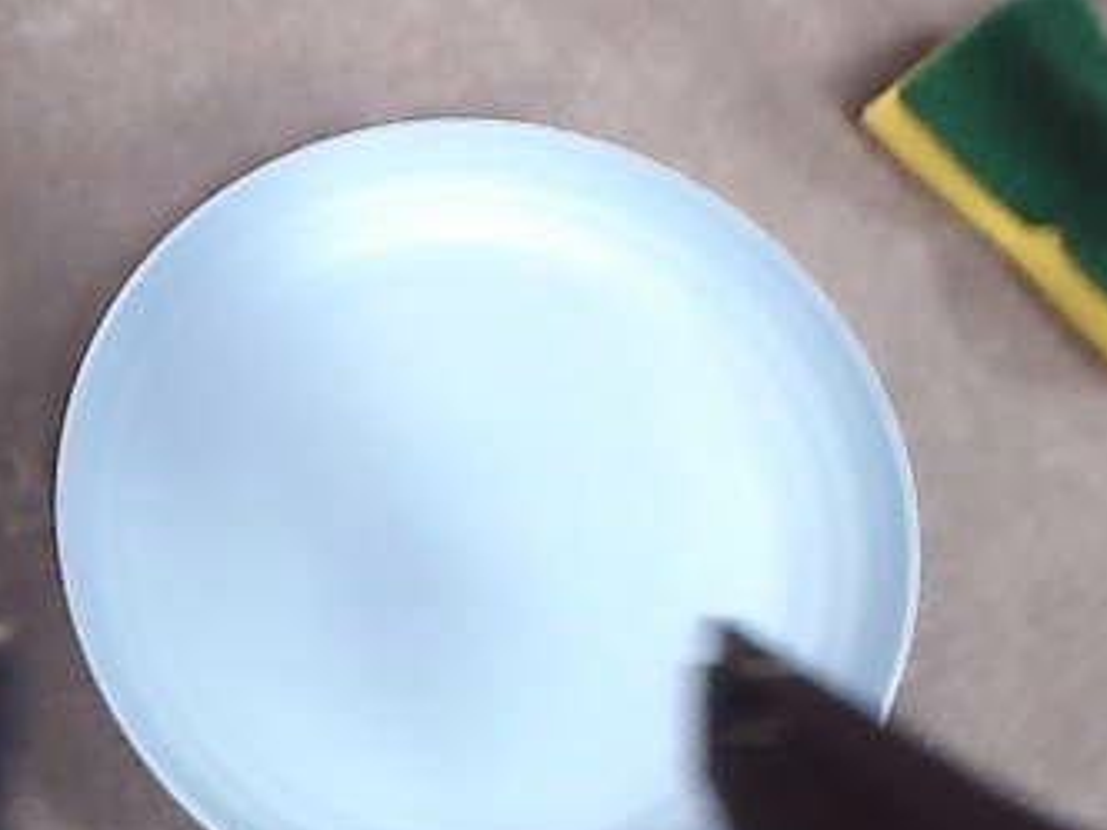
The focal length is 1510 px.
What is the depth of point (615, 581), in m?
0.370
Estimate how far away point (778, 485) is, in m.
0.380
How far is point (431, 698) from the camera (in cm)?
35.5
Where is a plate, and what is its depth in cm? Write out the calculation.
Position in the image: (461, 415)
Opposite edges: (211, 828), (747, 220)
Size in pixels = √((747 − 211)² + (828 − 220)²) = 811 px
Physical size ≈ 20.2 cm
Distance = focal length × physical size / size in pixels = 1510 × 20.2 / 811 = 37.6 cm
